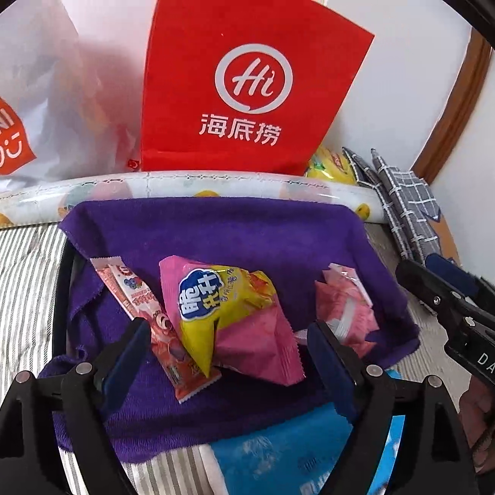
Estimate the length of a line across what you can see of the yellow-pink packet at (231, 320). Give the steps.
Real size ≈ 7.3 cm
Endpoints: (179, 341), (279, 301)
Size in pixels = √((279 − 179)² + (341 − 301)²) = 108 px
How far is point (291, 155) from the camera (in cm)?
27.8
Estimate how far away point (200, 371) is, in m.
0.153
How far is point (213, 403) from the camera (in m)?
0.150
